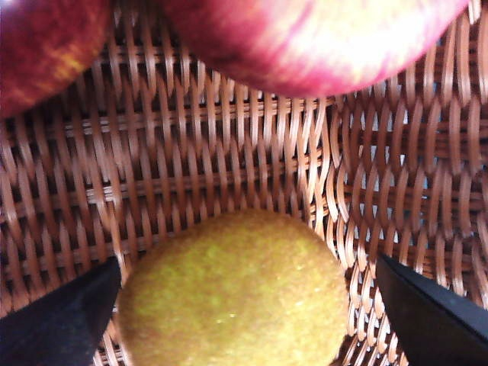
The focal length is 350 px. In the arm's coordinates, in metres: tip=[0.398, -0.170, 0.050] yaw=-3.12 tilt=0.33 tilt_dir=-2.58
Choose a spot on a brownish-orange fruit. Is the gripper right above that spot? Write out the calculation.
Brownish-orange fruit: pixel (232, 293)
Spot straight below the gripper: (252, 266)
Gap right in the image ≈ -0.013 m
Gap up in the image ≈ 0.003 m
Image right, in the arm's axes = (cos(yaw), sin(yaw)) = (cos(-3.12), sin(-3.12)) = (-1.000, -0.022)
Image up, in the arm's axes = (-sin(yaw), cos(yaw)) = (0.022, -1.000)
Move = gap right × image right + gap up × image up = -0.013 × (-1.000, -0.022) + 0.003 × (0.022, -1.000) = (0.013, -0.003) m
New position = tip + move = (0.398, -0.170) + (0.013, -0.003) = (0.411, -0.173) m
Length of the move = √(0.013² + (-0.003)²) = 0.013 m
Lined up (within 0.02 m)? 0.013 < 0.02, so yes
